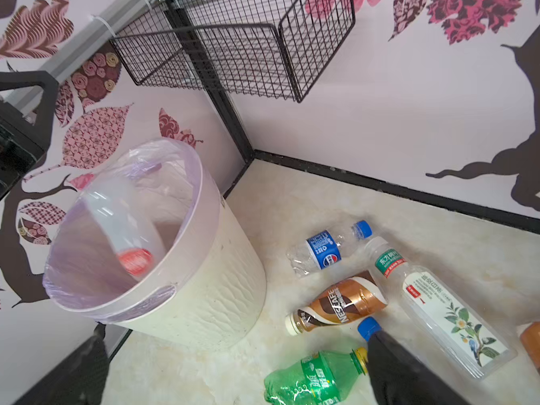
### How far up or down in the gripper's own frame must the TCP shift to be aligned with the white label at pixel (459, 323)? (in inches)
8.1 inches down

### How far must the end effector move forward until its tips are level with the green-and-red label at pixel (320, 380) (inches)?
6.3 inches

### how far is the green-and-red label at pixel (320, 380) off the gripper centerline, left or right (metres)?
0.120 metres right

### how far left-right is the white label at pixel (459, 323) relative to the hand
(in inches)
11.3 inches right

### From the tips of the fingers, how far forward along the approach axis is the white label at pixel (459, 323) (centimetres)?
17.2 centimetres

